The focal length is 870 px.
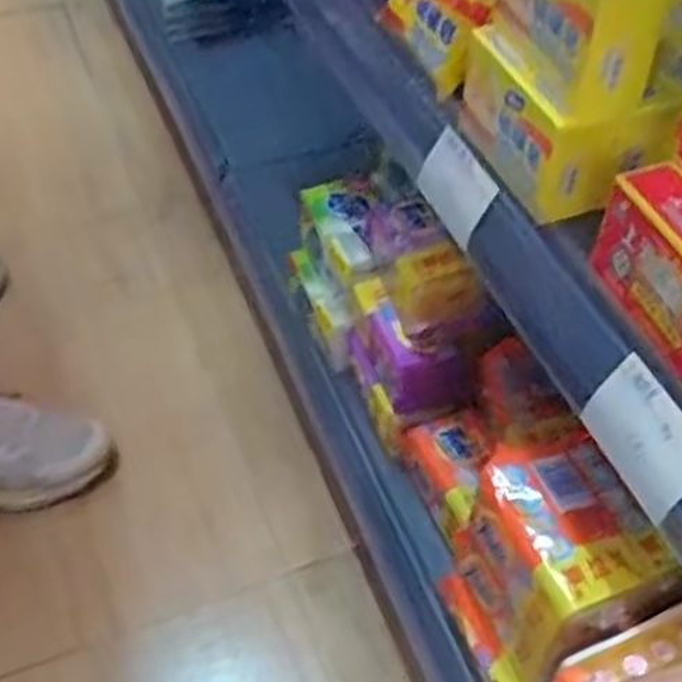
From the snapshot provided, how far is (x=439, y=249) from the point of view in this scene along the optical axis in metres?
0.67

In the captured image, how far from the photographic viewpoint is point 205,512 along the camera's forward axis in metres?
0.94

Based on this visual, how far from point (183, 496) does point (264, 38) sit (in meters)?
0.60

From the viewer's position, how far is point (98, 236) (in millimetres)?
1198

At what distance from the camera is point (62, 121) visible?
5.210ft

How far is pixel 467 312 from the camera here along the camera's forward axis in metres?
0.67

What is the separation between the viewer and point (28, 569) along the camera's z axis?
91.2cm

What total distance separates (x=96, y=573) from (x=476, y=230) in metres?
0.59

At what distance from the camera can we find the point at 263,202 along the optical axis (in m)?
1.13

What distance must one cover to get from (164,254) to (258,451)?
0.33 meters

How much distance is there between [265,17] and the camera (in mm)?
1164

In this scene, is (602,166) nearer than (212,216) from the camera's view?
Yes

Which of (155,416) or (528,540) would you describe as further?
(155,416)

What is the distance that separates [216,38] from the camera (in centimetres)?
122.1

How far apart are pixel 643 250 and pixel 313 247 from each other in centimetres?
45.4

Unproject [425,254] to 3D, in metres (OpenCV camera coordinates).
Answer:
(0.066, -0.066, 0.678)

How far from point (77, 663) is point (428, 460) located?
373 mm

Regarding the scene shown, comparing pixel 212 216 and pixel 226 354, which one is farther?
pixel 212 216

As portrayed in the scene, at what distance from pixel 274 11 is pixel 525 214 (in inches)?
30.29

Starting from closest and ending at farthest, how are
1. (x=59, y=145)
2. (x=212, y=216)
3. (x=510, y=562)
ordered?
(x=510, y=562)
(x=212, y=216)
(x=59, y=145)

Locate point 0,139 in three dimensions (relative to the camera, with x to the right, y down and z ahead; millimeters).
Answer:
(-573, -337, 1542)

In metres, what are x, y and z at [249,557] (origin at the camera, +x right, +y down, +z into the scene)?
(-0.093, 0.222, 0.884)

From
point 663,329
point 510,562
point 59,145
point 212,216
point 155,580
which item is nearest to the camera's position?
point 663,329
